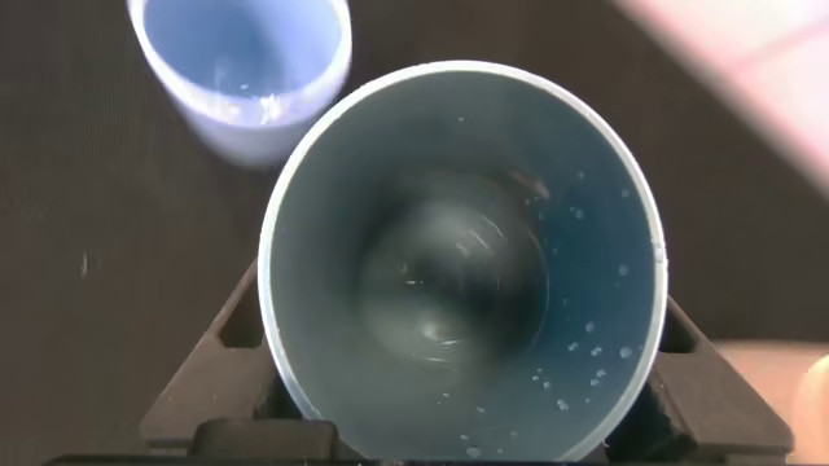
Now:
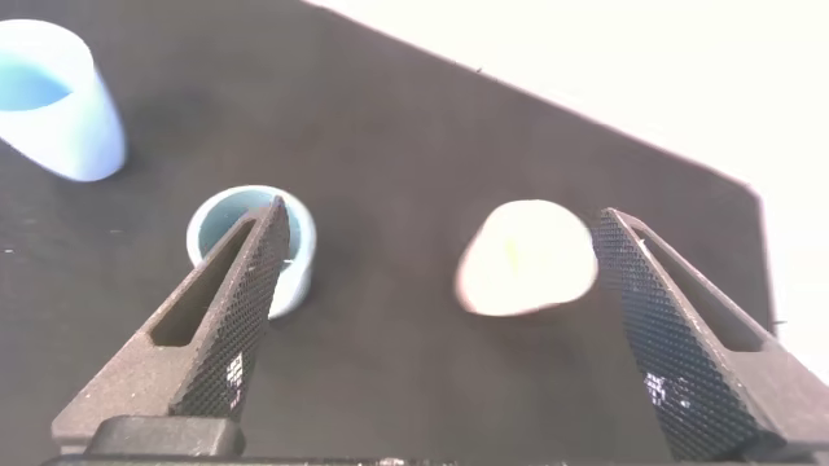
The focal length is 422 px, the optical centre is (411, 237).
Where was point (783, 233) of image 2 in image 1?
out of view
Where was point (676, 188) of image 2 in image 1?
out of view
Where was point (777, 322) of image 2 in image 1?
out of view
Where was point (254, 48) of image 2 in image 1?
out of view
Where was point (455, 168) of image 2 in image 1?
[678, 219]
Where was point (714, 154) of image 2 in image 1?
out of view
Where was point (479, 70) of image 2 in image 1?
[724, 81]
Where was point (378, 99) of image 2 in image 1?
[611, 100]
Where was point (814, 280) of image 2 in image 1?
out of view
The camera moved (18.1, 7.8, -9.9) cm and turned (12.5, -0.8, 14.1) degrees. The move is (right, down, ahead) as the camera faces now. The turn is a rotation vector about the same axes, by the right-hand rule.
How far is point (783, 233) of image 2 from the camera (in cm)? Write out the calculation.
Same point in image 1: out of view, so can't triangulate
Depth: about 54.0 cm
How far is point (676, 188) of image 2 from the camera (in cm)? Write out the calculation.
Same point in image 1: out of view, so can't triangulate
Depth: about 52.5 cm
